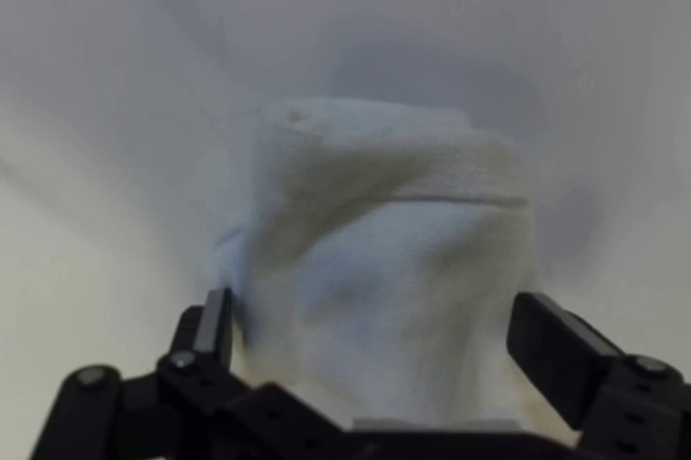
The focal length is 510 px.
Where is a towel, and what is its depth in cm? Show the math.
Location: (375, 261)
Endpoints: (213, 260), (536, 267)
Span in the image = √((536 - 213)² + (267 - 260)²) = 323 px
Real span ≈ 10.9 cm
Distance = focal length × real span / span in the image = 510 × 10.9 / 323 = 17.2 cm
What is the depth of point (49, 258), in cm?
18.2
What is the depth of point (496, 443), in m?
0.094
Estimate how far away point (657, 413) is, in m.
0.094
